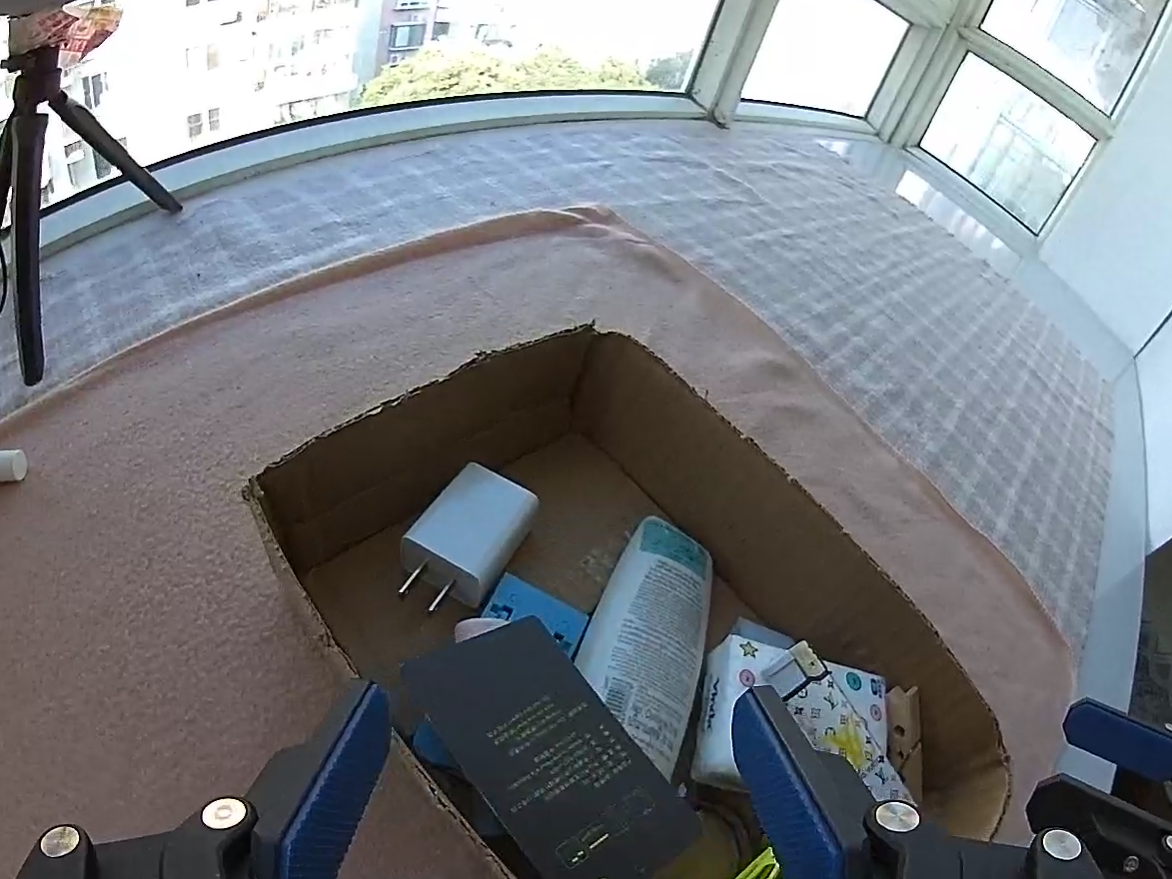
If the white tube started tipping sideways toward the white charger plug, which side of the white tube, right or left as the camera sees it, would need a brace?
[A] left
[B] right

A

From the camera's view, a person staring at the white charger plug hears 'look at the white tube'. Which way do they turn, right or left?
[A] left
[B] right

B

If a gradient fades the image to black at its top edge, which of the white charger plug or the flat black package would be dimmed more?
[A] the white charger plug
[B] the flat black package

A

With y growing downward, would a filter keeping objects whose y is greater than the y of the white charger plug keep the flat black package?
[A] no
[B] yes

B

